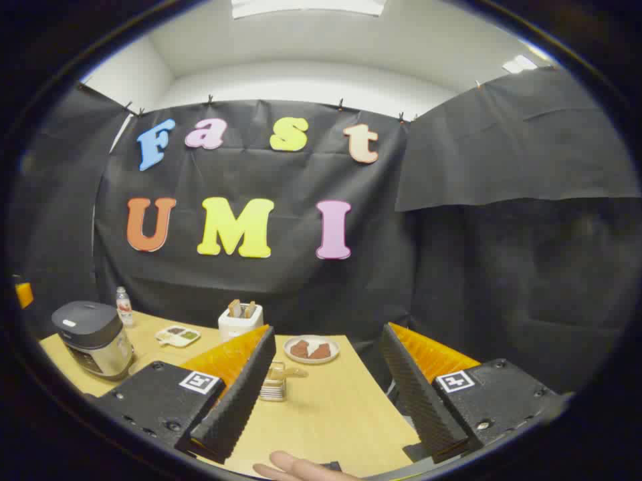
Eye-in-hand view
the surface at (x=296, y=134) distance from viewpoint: 1.004 m
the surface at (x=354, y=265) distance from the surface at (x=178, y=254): 0.848 m
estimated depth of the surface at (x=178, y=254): 0.838 m
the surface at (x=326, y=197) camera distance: 1.012 m
